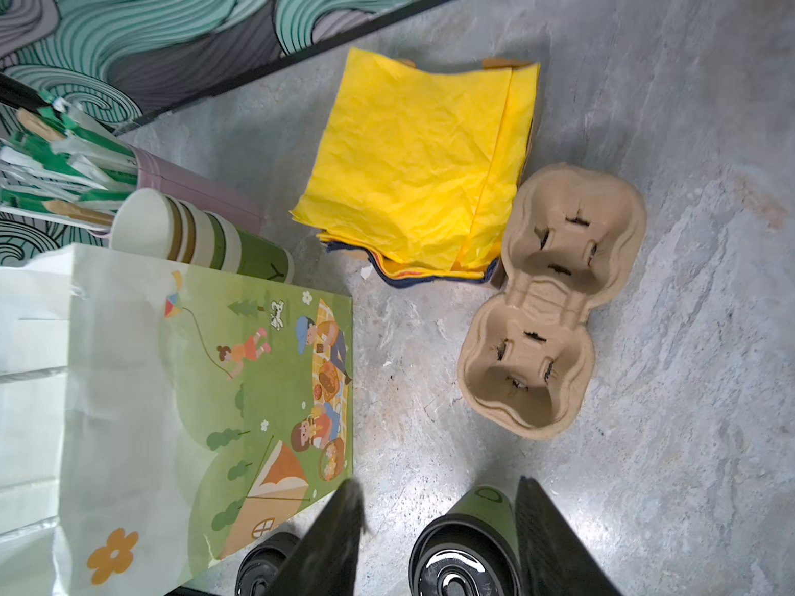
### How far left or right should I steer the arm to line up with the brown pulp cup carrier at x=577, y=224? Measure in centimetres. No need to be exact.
Right: 13 centimetres.

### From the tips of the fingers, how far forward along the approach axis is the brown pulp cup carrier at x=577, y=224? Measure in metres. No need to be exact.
0.26 metres.

